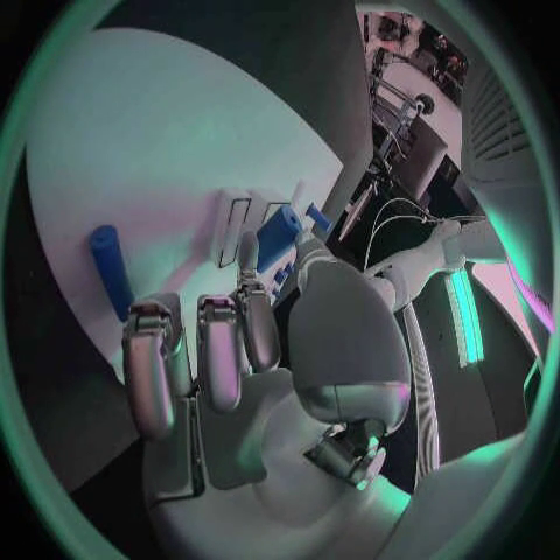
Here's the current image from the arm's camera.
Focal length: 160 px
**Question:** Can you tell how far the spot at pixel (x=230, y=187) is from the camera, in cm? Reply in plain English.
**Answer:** The distance from the camera to the spot at pixel (x=230, y=187) is 10 cm.

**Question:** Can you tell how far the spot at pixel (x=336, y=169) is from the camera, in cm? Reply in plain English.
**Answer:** The distance from the camera to the spot at pixel (x=336, y=169) is 24 cm.

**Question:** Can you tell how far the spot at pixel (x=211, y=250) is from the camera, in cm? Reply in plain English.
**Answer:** The distance from the camera to the spot at pixel (x=211, y=250) is 12 cm.

